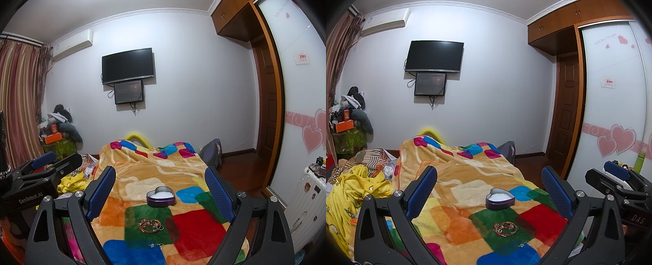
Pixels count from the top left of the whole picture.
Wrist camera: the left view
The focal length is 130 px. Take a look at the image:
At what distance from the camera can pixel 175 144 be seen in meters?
1.08

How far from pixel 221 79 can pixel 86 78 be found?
2.06 metres

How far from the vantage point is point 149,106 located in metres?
1.69

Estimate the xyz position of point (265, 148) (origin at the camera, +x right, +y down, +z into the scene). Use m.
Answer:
(1.770, 0.224, 1.522)

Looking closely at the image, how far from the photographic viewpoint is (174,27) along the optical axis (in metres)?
1.38

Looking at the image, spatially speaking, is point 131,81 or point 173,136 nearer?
point 131,81

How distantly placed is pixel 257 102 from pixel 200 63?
3.946ft

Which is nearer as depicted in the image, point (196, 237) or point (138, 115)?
point (196, 237)

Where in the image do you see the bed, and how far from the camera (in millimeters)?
[155,173], 600 millimeters

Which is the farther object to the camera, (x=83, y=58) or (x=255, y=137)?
(x=255, y=137)

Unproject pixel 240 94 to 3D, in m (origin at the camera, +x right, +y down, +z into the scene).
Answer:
(1.313, -0.653, 1.635)

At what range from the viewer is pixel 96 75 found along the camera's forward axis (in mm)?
1563

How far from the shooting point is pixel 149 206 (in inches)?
15.49

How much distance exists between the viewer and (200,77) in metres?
1.59

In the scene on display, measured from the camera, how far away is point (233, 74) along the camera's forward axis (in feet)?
5.11

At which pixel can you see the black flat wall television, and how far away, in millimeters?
(127, 65), 1476 millimeters

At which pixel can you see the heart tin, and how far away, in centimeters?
[161, 197], 41.5 centimeters

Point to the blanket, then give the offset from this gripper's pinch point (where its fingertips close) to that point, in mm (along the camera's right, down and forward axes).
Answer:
(189, 224), offset (87, 220, 157)

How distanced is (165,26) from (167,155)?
183.9cm

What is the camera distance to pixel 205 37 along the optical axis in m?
1.42

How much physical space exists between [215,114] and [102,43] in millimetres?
2061

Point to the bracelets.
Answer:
[150,225]
